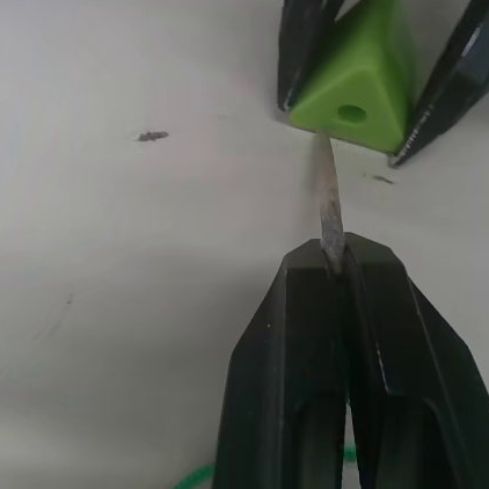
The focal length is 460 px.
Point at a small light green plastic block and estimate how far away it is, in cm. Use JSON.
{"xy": [357, 94], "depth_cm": 11.0}
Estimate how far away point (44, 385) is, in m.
0.10
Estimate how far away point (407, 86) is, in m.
0.12
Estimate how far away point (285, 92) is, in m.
0.12
